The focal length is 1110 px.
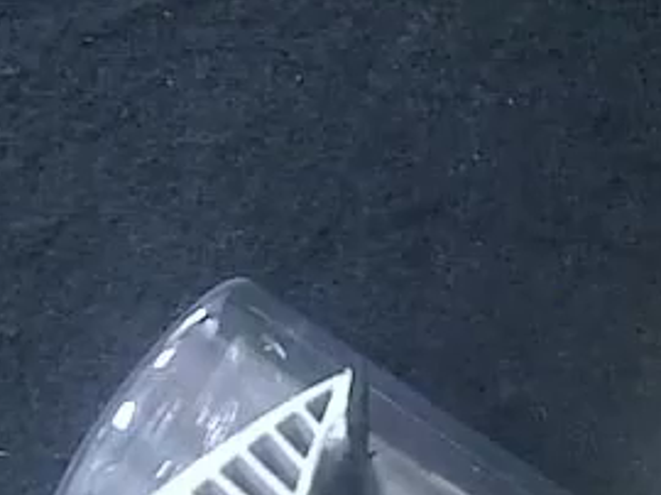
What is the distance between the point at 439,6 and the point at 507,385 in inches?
2.79

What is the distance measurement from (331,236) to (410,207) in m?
0.014

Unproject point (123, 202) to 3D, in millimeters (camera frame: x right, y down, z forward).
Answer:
(-33, -7, 185)

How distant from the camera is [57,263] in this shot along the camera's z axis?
18.1 centimetres

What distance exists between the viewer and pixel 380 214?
7.30 inches

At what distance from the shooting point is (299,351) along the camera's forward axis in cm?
14.8

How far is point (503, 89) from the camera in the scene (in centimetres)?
19.5

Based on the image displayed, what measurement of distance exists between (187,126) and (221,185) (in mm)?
12

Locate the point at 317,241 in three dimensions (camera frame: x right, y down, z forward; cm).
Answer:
(-0.2, -0.1, 18.3)

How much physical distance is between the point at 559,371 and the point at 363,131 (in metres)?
0.053

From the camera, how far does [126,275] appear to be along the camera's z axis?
181mm

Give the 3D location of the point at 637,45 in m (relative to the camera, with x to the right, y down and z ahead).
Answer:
(0.056, -0.037, 0.199)

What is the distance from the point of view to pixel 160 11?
198 millimetres

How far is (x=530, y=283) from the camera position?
0.596ft

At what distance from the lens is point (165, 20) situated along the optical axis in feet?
0.648

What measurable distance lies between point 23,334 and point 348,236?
0.052 meters

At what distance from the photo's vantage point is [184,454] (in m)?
0.137
